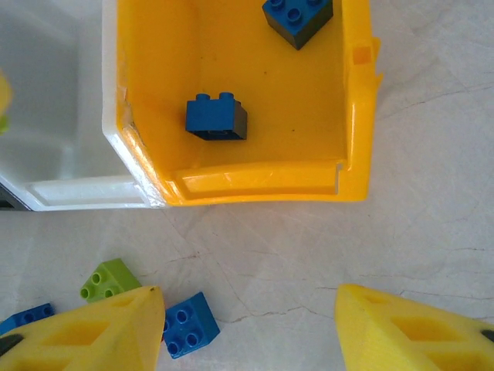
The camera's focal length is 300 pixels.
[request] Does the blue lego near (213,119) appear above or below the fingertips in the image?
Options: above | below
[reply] above
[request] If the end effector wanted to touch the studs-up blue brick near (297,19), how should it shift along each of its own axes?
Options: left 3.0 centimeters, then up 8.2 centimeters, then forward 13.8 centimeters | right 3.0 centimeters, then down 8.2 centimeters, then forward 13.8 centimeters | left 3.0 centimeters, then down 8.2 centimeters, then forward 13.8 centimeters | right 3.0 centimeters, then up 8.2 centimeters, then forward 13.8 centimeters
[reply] right 3.0 centimeters, then up 8.2 centimeters, then forward 13.8 centimeters
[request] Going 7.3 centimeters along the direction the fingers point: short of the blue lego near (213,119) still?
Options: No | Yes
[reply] Yes
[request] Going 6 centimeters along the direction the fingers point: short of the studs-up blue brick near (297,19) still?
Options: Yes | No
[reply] Yes
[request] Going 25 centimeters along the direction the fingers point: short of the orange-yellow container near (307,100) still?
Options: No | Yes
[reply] No
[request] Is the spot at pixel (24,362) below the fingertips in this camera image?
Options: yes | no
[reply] yes
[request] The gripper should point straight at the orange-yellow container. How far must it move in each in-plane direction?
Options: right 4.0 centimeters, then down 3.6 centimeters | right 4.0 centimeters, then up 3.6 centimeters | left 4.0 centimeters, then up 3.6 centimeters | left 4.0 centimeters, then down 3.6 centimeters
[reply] right 4.0 centimeters, then up 3.6 centimeters
